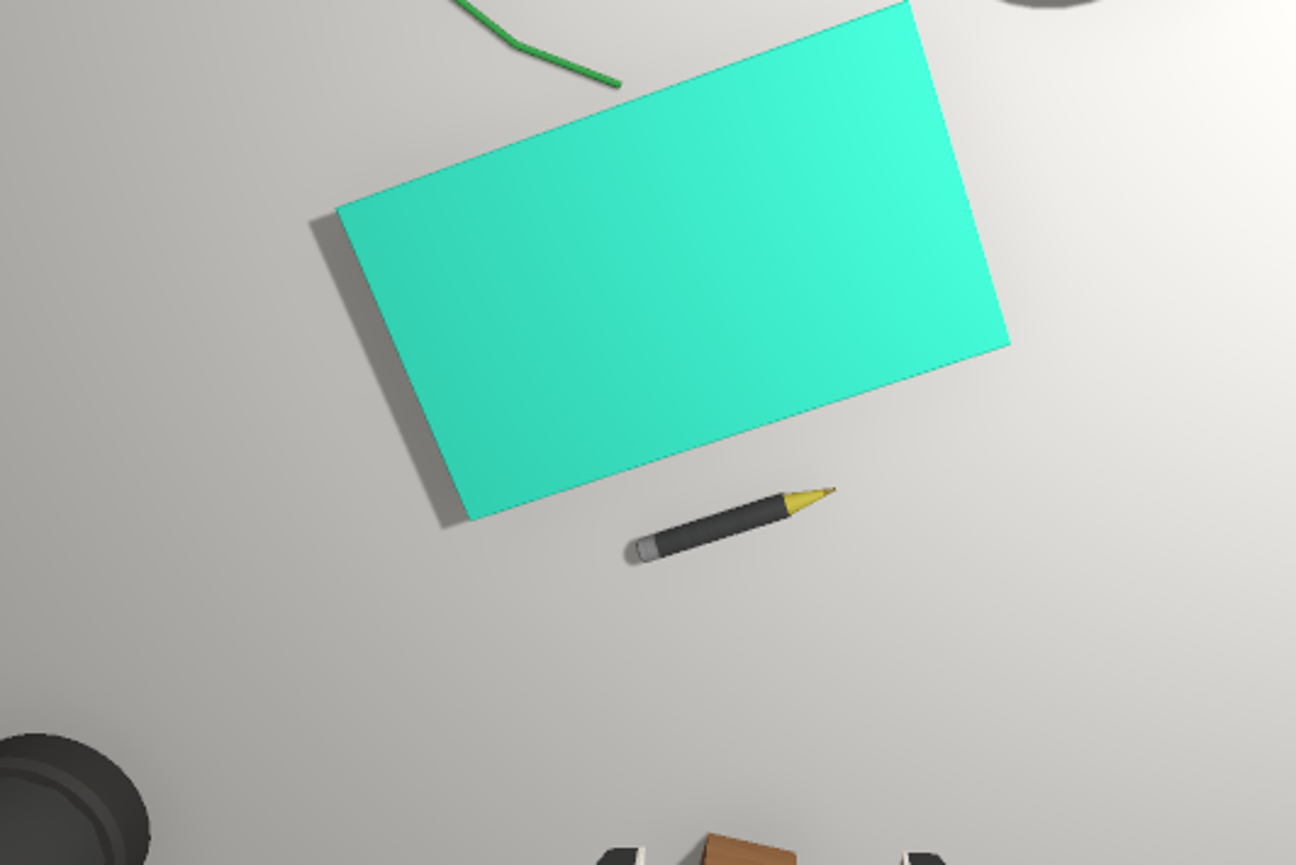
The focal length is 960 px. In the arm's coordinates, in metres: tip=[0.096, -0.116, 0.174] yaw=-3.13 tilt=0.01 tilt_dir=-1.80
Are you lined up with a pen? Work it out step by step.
Pen: pixel (724, 525)
Where the gripper would land: (771, 437)
Gap right in the image ≈ -0.019 m
Gap up in the image ≈ -0.035 m
Image right, in the arm's axes = (cos(yaw), sin(yaw)) = (cos(-3.13), sin(-3.13)) = (-1.000, -0.012)
Image up, in the arm's axes = (-sin(yaw), cos(yaw)) = (0.012, -1.000)
Move = gap right × image right + gap up × image up = -0.019 × (-1.000, -0.012) + (-0.035) × (0.012, -1.000) = (0.019, 0.035) m
Goal = tip + move = (0.096, -0.116) + (0.019, 0.035) = (0.115, -0.081) m
Length of the move = √(0.019² + 0.035²) = 0.040 m
Lined up (within 0.02 m)? 0.040 ≥ 0.02, so no
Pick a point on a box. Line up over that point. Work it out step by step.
Box: pixel (683, 266)
Where the gripper would land: (771, 437)
Gap right in the image ≈ -0.033 m
Gap up in the image ≈ 0.072 m
Image right, in the arm's axes = (cos(yaw), sin(yaw)) = (cos(-3.13), sin(-3.13)) = (-1.000, -0.012)
Image up, in the arm's axes = (-sin(yaw), cos(yaw)) = (0.012, -1.000)
Move = gap right × image right + gap up × image up = -0.033 × (-1.000, -0.012) + 0.072 × (0.012, -1.000) = (0.034, -0.072) m
Goal = tip + move = (0.096, -0.116) + (0.034, -0.072) = (0.130, -0.188) m
Length of the move = √(0.034² + (-0.072)²) = 0.080 m
Lined up already (within 0.02 m)? 0.080 ≥ 0.02, so no
